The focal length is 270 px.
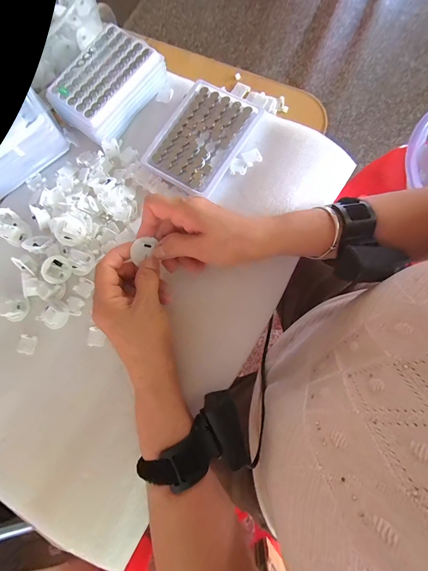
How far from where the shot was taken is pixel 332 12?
1.222 m

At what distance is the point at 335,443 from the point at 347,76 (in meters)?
1.502

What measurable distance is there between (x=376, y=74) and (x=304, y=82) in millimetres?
308

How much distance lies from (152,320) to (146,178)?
18.5 cm

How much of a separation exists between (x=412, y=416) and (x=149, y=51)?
1.467 feet

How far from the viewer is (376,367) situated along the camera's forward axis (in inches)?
7.47

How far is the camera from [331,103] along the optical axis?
45.14 inches

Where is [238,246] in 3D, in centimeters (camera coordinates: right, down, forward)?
(2.2, -3.5, 24.5)

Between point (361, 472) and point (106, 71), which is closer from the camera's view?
point (361, 472)

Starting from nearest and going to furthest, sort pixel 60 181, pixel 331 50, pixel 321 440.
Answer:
pixel 321 440 < pixel 60 181 < pixel 331 50

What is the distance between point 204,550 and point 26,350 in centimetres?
27.0

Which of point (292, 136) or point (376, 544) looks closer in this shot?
point (376, 544)

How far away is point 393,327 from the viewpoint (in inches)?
7.66

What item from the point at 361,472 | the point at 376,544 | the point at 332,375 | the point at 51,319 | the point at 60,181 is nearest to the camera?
the point at 376,544

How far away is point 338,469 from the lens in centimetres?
15.8

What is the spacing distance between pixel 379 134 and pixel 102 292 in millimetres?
1299

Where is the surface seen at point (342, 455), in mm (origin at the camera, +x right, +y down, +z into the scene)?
(76, 101, 162)

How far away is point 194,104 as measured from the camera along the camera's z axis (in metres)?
0.329

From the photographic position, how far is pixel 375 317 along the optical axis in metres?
0.215

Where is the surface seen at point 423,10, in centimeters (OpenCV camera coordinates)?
(90.7, -118.9, 117.5)

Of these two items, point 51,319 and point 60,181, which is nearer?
point 51,319

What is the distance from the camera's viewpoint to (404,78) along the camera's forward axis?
114.0 centimetres

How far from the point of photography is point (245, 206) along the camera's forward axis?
1.027ft
